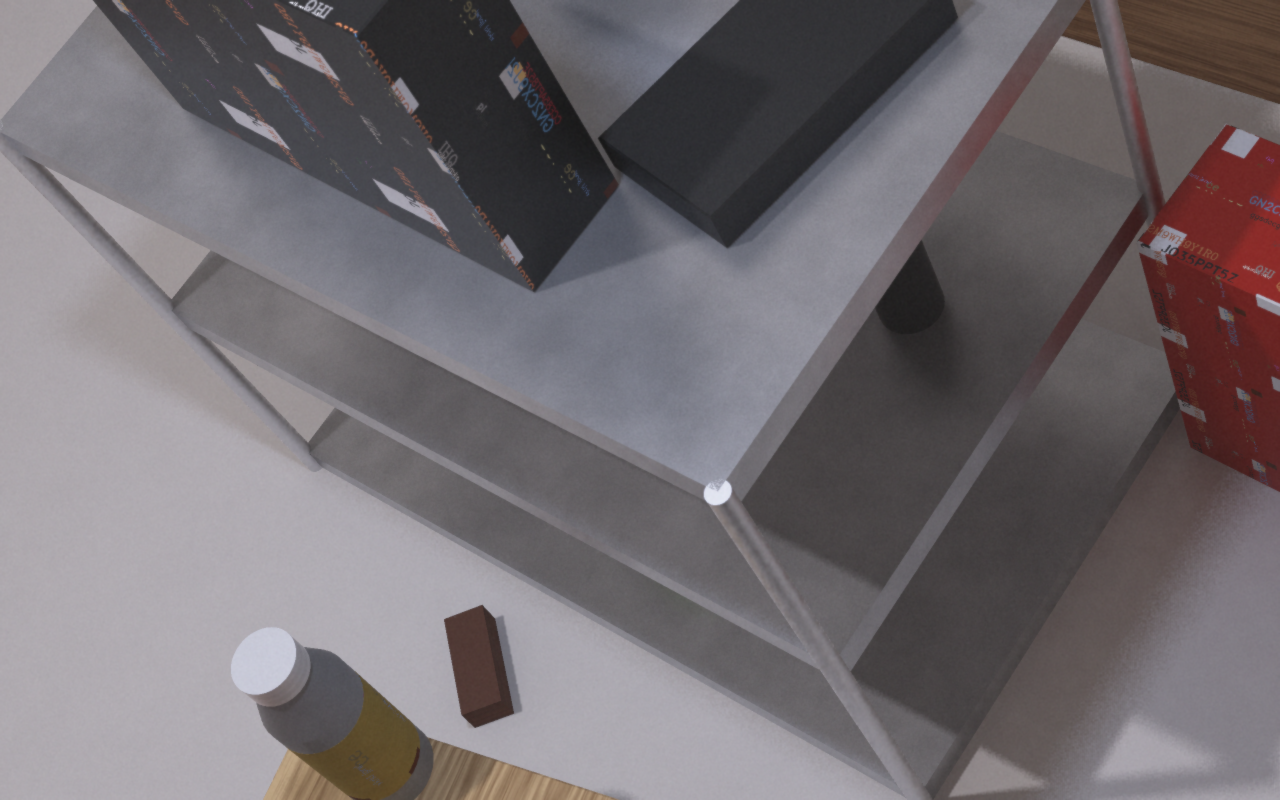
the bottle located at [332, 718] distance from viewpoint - 35.6 in
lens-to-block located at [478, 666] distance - 44.0 in
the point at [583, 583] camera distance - 44.2 in
